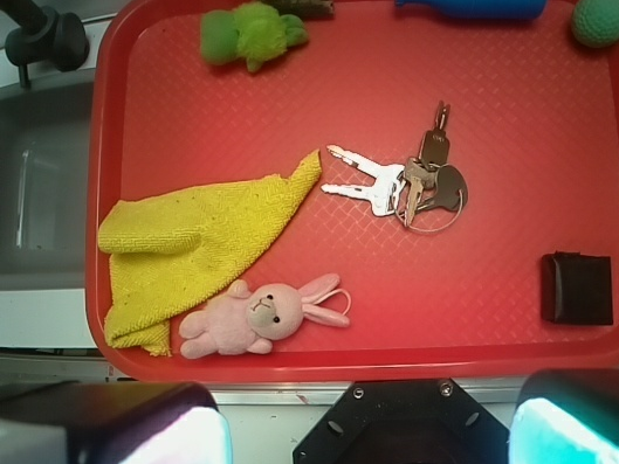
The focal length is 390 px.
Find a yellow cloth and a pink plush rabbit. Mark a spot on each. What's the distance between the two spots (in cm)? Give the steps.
Yellow cloth: pixel (193, 250), depth: about 31.0 cm
Pink plush rabbit: pixel (260, 319), depth: about 28.6 cm
Difference in the image plane: about 8.0 cm
Depth difference = 31.0 - 28.6 = 2.4 cm
Total distance = sqrt(difference in the image plane^2 + depth difference^2) = sqrt(8.0^2 + 2.4^2) = 8.4 cm
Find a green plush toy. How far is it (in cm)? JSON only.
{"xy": [249, 33], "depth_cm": 30.2}
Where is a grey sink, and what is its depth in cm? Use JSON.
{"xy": [42, 192], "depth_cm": 33.7}
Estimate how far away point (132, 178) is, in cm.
32.0
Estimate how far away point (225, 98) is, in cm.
32.3
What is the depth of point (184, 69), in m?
0.33
